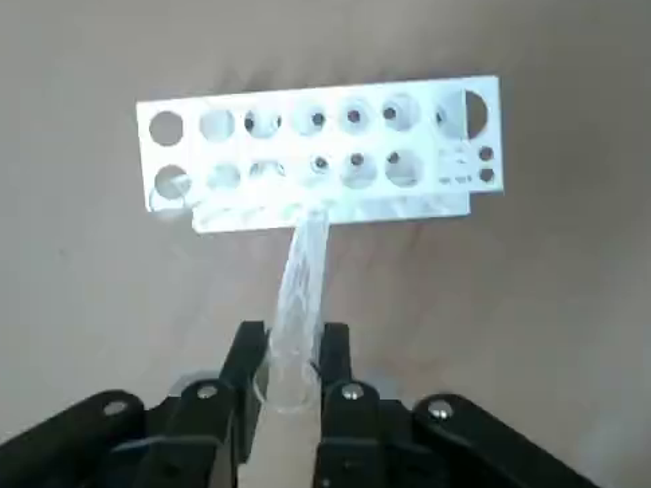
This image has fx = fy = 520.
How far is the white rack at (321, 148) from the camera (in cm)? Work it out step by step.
Physical size: about 21.7 cm
Opposite edges: (141, 169), (501, 143)
Size in pixels = sqrt((501 - 141)^2 + (169 - 143)^2) = 361 px
Distance = focal length * physical size / size in pixels = 520 * 21.7 / 361 = 31.3 cm
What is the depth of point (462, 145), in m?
0.307
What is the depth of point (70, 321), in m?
0.440
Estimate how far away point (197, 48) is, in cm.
40.6
